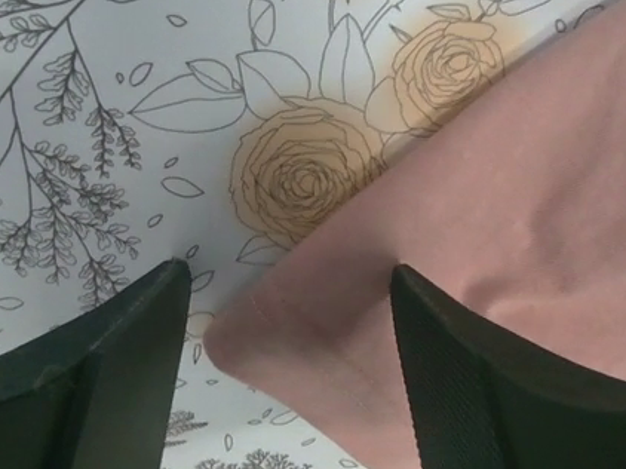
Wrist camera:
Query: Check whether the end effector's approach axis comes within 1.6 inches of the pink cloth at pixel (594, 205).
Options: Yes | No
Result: No
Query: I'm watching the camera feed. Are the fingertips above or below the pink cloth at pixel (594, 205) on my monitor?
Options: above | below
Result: below
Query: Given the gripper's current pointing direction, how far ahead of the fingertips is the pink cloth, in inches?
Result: 0.5 inches
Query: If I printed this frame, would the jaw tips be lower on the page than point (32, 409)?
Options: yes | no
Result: no
